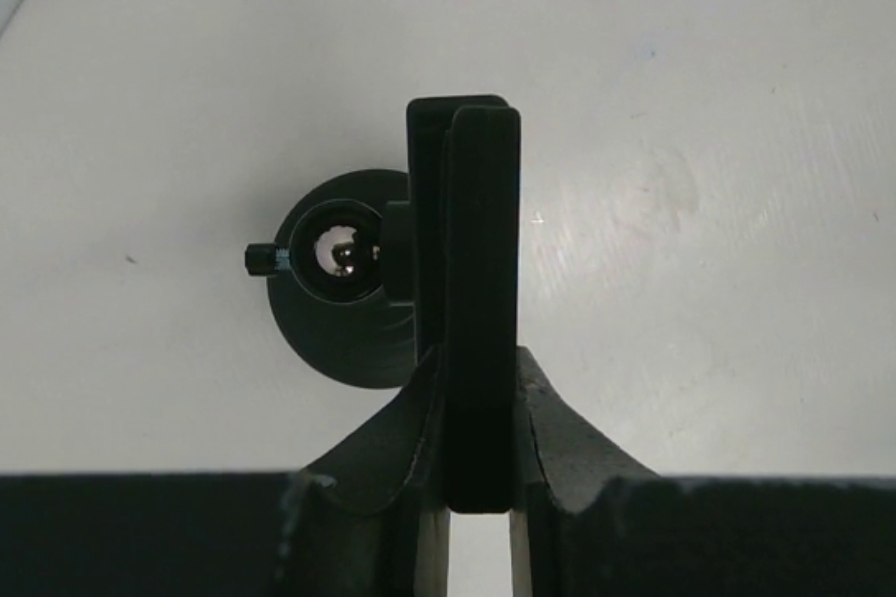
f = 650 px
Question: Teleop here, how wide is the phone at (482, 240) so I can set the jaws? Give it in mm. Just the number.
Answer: 12

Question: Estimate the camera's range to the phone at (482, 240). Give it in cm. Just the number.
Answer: 11.1

